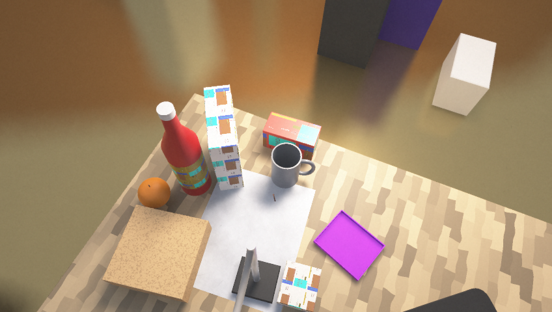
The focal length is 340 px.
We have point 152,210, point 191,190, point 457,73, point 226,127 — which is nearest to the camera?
point 226,127

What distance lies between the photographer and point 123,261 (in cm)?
71.1

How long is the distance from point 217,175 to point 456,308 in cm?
58.5

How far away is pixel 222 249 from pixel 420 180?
52.2 centimetres

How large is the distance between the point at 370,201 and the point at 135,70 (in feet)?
5.157

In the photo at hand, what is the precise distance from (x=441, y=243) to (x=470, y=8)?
202.6 centimetres

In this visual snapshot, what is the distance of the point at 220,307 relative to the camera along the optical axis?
28.47 inches

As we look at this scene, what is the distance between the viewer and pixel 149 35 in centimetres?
204.1

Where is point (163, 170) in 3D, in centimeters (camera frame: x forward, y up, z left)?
(88.1, -3.8, 28.8)

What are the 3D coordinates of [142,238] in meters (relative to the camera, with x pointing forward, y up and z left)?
(0.736, -0.176, 0.286)

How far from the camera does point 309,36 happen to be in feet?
6.753

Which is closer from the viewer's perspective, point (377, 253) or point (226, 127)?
point (226, 127)

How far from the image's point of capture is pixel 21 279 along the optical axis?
4.417 ft

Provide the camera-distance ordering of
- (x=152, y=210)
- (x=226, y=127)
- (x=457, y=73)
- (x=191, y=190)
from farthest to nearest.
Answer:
(x=457, y=73) → (x=191, y=190) → (x=152, y=210) → (x=226, y=127)

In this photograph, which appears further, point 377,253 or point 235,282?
point 377,253

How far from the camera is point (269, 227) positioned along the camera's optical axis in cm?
81.0

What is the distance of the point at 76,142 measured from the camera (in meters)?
1.662

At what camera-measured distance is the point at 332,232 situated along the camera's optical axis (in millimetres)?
804

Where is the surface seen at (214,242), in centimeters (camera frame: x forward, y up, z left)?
(79.0, -20.0, 14.1)

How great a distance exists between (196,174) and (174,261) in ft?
0.618

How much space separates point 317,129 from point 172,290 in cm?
48.8

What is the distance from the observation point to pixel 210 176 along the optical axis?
2.818 feet
